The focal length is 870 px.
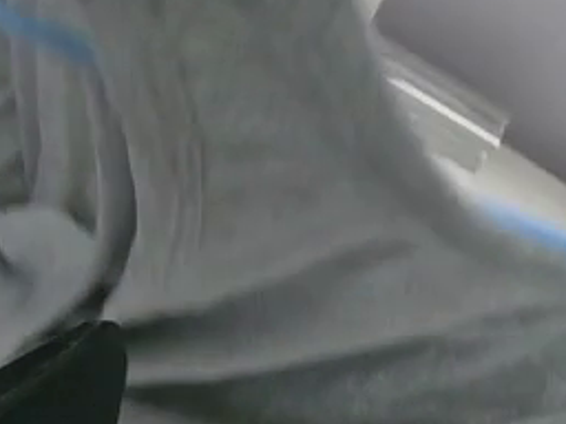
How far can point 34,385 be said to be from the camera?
0.115 meters

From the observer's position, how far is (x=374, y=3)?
350mm

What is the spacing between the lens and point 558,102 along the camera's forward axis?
64.8 cm

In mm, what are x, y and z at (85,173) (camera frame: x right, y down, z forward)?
(-98, -19, 442)

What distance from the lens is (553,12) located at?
592mm

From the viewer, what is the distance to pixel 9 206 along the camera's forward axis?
0.535 m

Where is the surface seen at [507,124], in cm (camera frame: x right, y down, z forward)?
(18.1, -7.0, 68.6)

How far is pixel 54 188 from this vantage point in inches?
18.17

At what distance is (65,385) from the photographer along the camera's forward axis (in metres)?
0.125

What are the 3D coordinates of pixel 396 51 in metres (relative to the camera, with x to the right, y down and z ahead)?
(0.089, -0.123, 0.665)

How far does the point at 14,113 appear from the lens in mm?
553

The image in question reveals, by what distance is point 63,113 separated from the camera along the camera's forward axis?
439mm
